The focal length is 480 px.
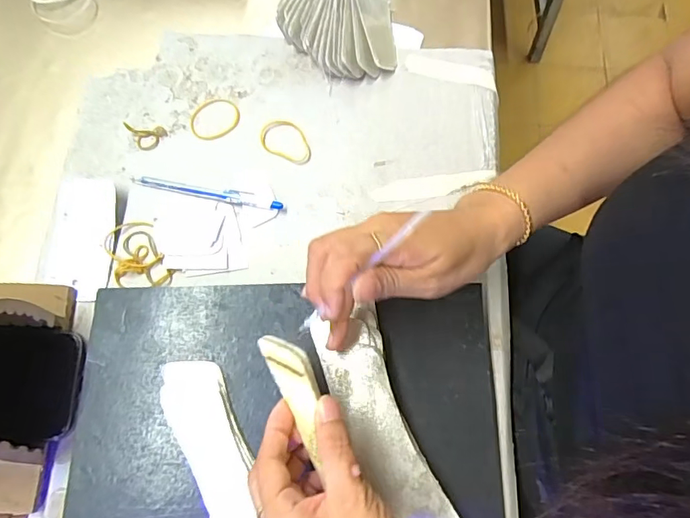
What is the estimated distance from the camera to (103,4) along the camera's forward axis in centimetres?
49.0

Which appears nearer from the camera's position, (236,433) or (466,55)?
(236,433)

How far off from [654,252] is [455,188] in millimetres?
226

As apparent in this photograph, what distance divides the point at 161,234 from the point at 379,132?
21.5 centimetres

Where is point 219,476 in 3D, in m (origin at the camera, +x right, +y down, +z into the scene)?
(-0.087, 0.152, 0.337)

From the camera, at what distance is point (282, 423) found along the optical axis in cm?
29.9

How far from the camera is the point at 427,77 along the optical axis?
0.464m

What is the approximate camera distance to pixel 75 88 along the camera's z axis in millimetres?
458

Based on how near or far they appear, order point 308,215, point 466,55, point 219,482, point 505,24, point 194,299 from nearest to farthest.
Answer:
1. point 219,482
2. point 194,299
3. point 308,215
4. point 466,55
5. point 505,24

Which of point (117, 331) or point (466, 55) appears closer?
point (117, 331)

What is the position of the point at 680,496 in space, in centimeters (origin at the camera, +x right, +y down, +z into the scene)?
(12.5, 8.8, 18.0)

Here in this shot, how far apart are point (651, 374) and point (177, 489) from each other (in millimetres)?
306

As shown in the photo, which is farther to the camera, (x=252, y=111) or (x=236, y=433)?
(x=252, y=111)

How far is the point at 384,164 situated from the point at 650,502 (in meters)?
0.318

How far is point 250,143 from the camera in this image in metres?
0.441

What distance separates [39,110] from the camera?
0.449 meters

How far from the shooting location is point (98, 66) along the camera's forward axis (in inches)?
18.36

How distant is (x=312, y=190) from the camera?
16.88 inches

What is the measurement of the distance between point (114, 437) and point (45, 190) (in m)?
0.225

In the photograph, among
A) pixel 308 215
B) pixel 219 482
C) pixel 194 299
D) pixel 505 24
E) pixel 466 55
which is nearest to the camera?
pixel 219 482

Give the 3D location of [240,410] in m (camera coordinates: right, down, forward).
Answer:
(-0.077, 0.112, 0.356)

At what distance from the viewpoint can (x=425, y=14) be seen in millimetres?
490

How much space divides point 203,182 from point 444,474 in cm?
30.6
